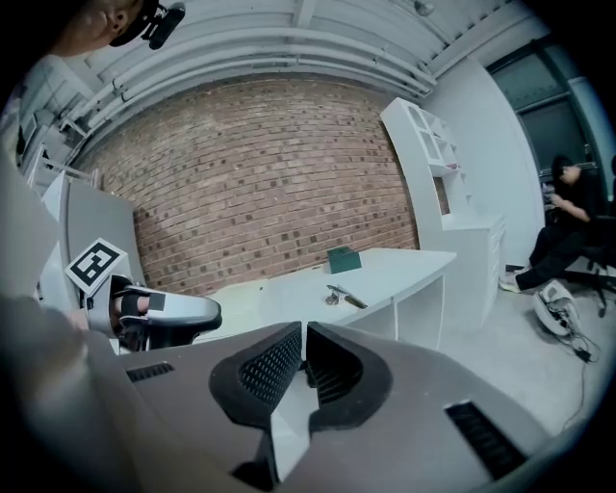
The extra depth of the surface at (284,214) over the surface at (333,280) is 315 mm.
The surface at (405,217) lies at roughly 1157 mm from the camera.
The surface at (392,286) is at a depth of 405 mm.
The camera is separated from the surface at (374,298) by 370 mm.
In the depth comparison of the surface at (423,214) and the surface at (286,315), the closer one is the surface at (286,315).
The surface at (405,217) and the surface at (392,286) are 1072 mm apart.
